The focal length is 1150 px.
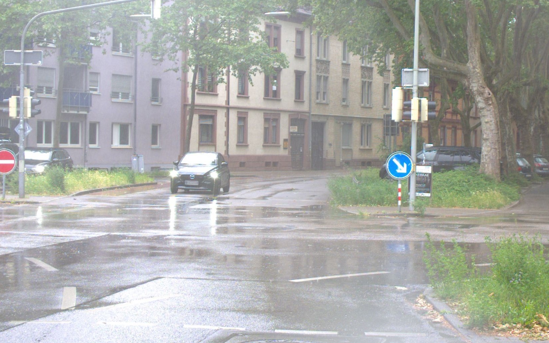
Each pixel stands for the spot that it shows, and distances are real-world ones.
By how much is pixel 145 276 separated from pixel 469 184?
940 inches

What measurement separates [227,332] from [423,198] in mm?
21061

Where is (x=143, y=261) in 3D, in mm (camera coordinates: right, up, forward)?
(-1579, -1083, 13844)

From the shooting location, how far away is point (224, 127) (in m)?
76.0

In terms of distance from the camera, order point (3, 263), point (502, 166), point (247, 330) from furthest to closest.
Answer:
point (502, 166)
point (3, 263)
point (247, 330)

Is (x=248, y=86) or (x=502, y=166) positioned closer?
(x=502, y=166)

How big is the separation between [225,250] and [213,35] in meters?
51.0

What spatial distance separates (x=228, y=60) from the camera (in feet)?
206

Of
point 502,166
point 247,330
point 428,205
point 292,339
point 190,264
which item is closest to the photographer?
point 292,339

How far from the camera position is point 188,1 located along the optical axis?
6462 centimetres

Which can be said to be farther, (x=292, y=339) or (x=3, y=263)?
(x=3, y=263)

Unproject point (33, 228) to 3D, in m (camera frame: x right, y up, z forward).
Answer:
(-6.30, -1.48, 29.88)

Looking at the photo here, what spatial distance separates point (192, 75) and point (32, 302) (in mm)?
44185

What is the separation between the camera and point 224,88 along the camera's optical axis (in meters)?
75.9

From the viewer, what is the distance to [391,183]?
33.6 m

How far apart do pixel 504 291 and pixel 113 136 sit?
187 ft

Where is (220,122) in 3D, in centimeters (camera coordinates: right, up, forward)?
(-355, 325, 7624)

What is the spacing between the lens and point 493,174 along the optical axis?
119ft

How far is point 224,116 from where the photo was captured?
76.1 m

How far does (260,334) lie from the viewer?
9.21 m

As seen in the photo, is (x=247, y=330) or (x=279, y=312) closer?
(x=247, y=330)

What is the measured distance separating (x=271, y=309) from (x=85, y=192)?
25.7 meters

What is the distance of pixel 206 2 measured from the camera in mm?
63953
